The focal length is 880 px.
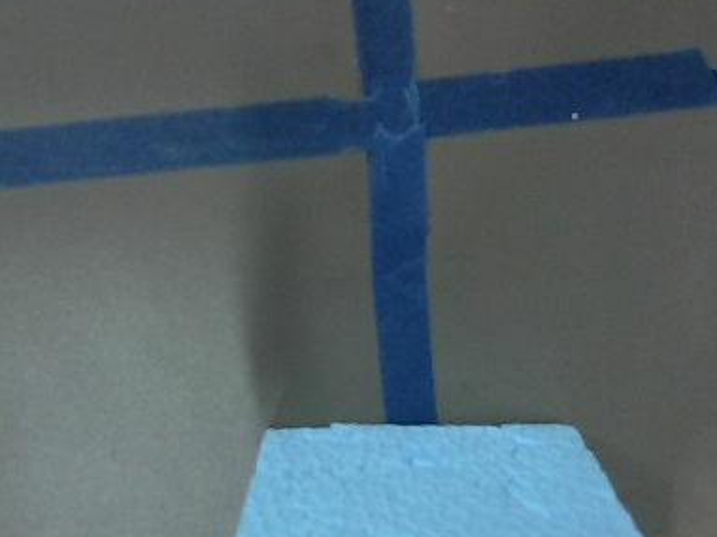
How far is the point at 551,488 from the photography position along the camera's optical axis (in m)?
0.141

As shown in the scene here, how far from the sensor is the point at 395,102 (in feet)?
0.510

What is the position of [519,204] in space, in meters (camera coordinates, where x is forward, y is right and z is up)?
(0.159, 0.029, 0.011)

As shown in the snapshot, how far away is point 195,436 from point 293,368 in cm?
2.4

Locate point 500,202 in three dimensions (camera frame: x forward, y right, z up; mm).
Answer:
(159, 26, 12)

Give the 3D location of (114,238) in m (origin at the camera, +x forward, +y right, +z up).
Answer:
(0.160, -0.044, 0.005)

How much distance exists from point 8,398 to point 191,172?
57 mm

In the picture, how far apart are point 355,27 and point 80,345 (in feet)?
0.251

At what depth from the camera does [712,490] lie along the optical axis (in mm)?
170

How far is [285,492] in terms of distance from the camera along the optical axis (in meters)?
0.140

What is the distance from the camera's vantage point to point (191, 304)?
163mm

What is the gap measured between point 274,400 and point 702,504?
8.7 cm

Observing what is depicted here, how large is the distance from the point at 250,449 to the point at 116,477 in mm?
27

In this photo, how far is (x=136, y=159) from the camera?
157 millimetres

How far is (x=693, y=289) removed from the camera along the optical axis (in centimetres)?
16.2

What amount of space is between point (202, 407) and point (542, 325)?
6.6 centimetres

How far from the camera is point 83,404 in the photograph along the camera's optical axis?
0.167 meters

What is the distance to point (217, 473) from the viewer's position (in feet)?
0.556
